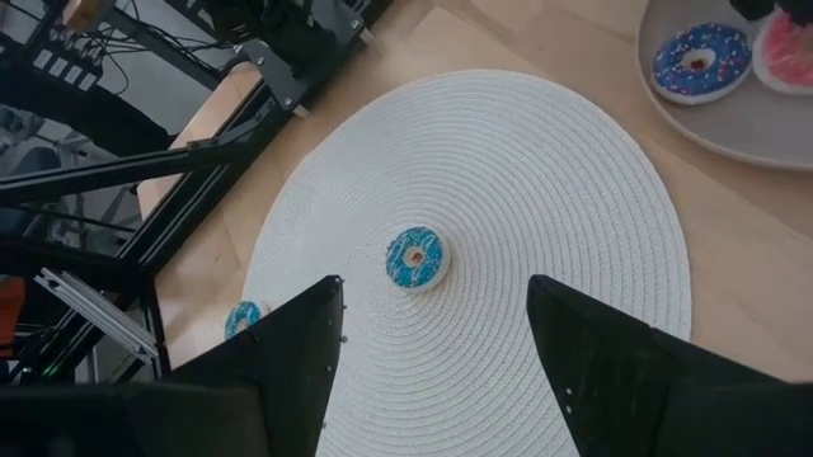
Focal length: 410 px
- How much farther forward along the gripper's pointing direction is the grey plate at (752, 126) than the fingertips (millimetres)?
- about 135mm
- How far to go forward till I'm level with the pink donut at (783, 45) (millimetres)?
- about 141mm
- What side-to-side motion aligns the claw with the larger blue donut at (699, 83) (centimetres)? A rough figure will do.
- 16cm to the right
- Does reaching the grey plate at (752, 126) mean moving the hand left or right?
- right
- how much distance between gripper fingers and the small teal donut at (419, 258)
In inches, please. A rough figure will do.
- about 7in
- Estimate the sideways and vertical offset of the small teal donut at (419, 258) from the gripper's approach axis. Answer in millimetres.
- 1mm to the left, 68mm down
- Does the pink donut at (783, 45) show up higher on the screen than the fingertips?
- yes
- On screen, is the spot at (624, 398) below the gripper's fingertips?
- yes
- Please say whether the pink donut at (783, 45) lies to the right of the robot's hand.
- yes
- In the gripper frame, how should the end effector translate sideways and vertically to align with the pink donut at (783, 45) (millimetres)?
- 188mm to the right, 71mm up
